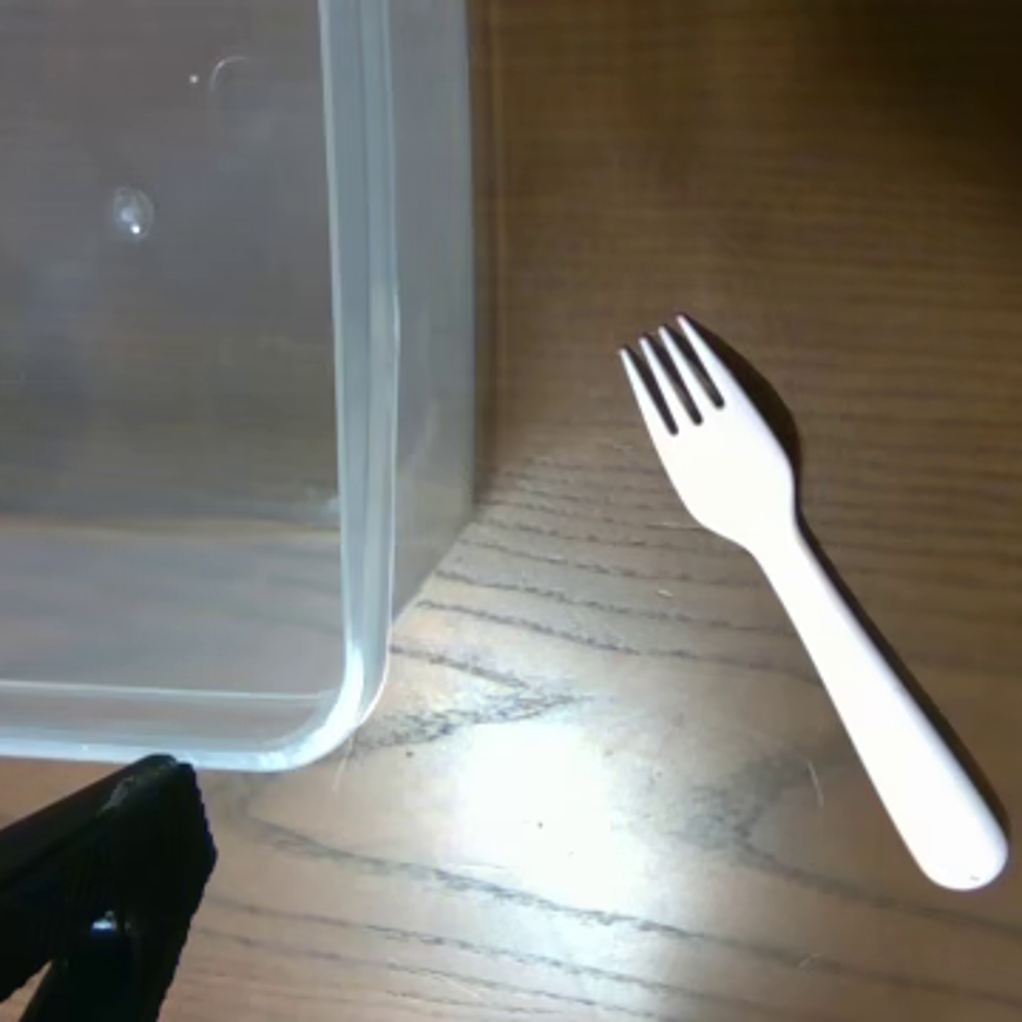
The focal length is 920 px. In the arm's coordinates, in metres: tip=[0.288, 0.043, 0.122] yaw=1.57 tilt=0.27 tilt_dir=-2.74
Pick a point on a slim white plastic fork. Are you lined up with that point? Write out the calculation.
Slim white plastic fork: at (722, 455)
Spot straight below the gripper: (667, 549)
Offset right in the picture ≈ 0.012 m
Offset up in the picture ≈ 0.025 m
Picture right, in the arm's axes = (cos(yaw), sin(yaw)) = (cos(1.57), sin(1.57)) = (0.001, 1.000)
Picture up, in the arm's axes = (-sin(yaw), cos(yaw)) = (-1.000, 0.001)
Move = offset right × picture right + offset up × picture up = 0.012 × (0.001, 1.000) + 0.025 × (-1.000, 0.001) = (-0.025, 0.012) m
Target = tip + move = (0.288, 0.043) + (-0.025, 0.012) = (0.263, 0.055) m
Length of the move = √((-0.025)² + 0.012²) = 0.028 m
Lined up (within 0.02 m)? 0.028 ≥ 0.02, so no
